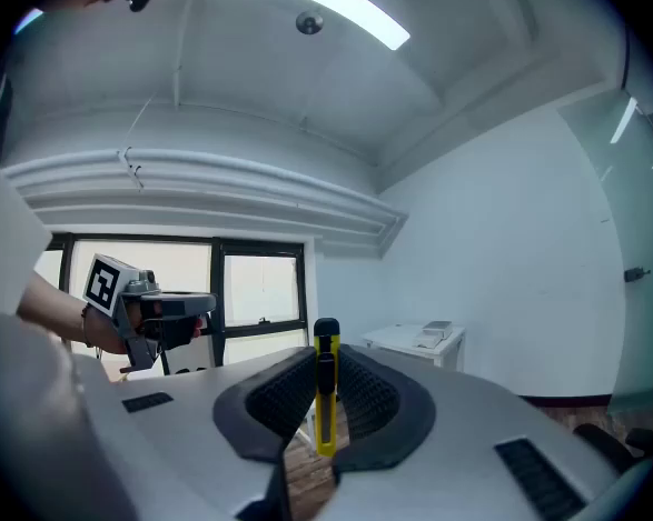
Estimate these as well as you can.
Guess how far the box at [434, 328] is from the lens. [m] around 1.13 m
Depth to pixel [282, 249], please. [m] around 1.74 m
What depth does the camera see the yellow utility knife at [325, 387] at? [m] around 0.10 m
